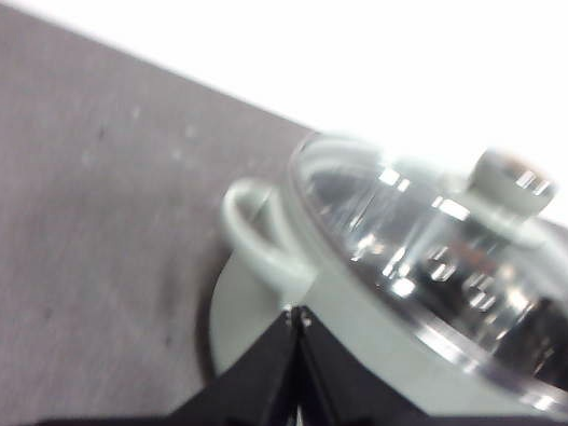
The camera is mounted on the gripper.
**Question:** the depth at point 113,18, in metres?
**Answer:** 0.689

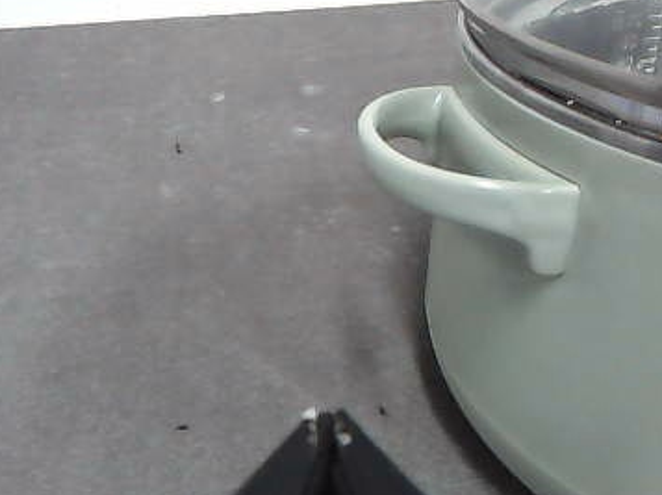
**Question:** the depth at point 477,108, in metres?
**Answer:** 0.232

